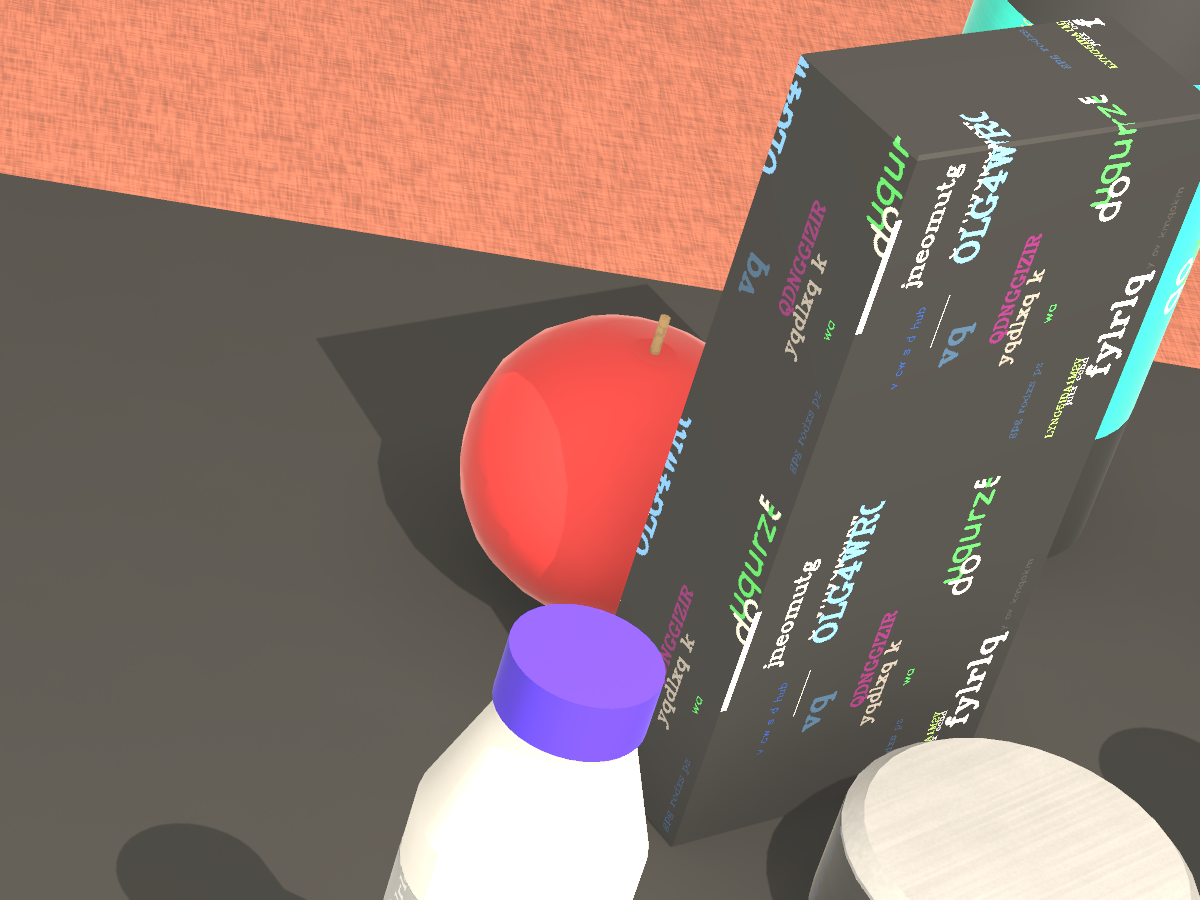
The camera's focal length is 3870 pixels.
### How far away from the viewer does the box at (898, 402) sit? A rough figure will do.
about 84 cm

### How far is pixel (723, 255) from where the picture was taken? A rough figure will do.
about 283 cm

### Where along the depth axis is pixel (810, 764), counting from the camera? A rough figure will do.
about 91 cm

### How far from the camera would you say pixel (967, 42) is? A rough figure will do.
about 84 cm

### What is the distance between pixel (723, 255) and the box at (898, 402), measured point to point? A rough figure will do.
about 199 cm

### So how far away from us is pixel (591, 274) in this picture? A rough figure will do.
about 109 cm

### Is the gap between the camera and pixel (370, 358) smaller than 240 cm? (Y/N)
Y

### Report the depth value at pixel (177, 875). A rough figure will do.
about 84 cm

